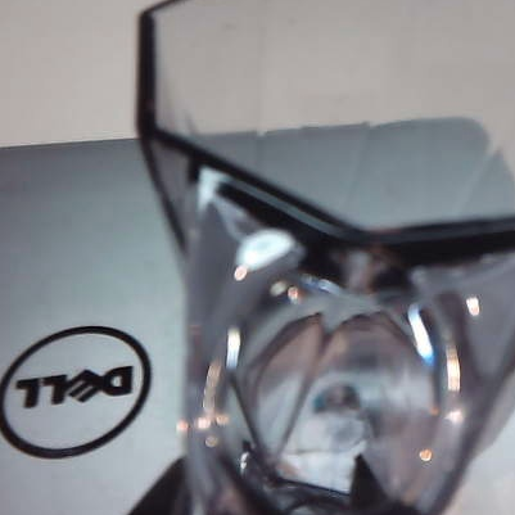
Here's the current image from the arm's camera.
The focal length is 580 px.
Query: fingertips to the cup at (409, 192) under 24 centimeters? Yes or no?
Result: Yes
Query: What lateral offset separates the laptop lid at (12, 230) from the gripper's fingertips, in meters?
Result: Looks like 0.098 meters left.
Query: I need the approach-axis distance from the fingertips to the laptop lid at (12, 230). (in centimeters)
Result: 10.9 centimeters forward.
